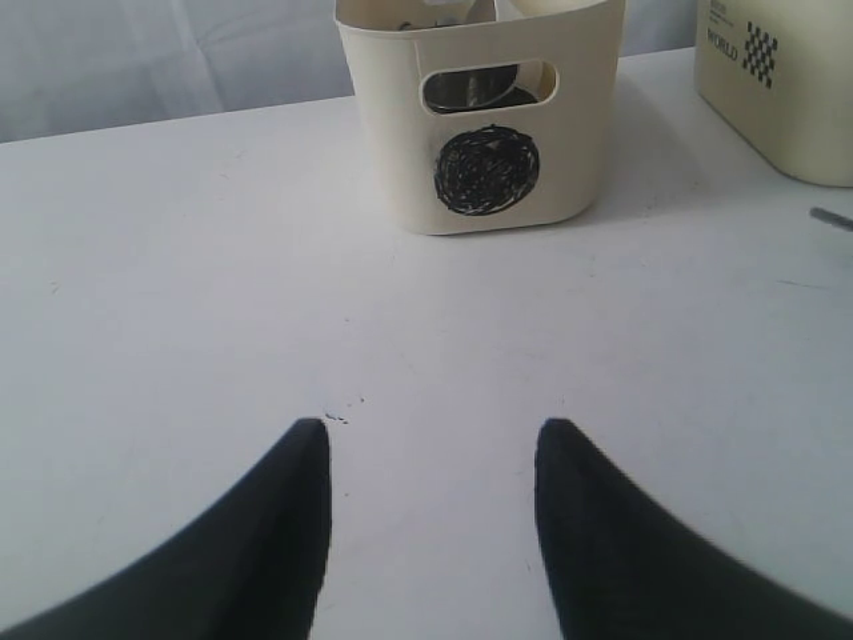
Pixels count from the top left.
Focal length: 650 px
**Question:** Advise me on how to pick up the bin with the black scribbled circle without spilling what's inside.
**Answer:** Grip it firmly by the rim or handle cutout and keep it upright as you lift.

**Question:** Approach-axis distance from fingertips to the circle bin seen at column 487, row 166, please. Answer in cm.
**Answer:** 30.7 cm

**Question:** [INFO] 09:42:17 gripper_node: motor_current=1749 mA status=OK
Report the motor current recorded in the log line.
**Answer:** 1749 mA

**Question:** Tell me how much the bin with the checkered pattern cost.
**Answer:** The photo can't show its price.

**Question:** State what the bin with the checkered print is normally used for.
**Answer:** Storing and organizing small items.

